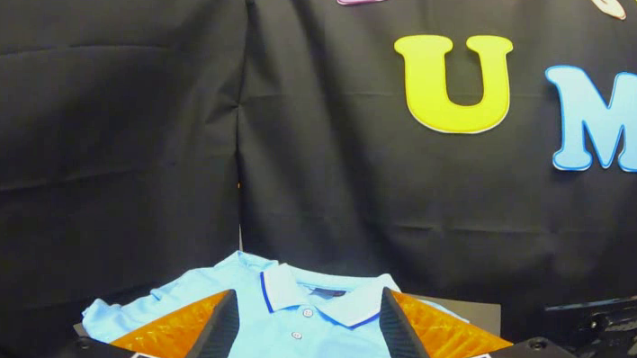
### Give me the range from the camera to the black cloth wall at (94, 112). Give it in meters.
0.523

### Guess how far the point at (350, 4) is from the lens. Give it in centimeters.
76.9

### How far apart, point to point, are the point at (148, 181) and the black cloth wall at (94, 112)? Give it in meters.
0.241

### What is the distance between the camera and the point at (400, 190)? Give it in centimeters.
78.8

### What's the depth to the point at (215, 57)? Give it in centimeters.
76.2

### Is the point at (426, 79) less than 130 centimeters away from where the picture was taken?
Yes.

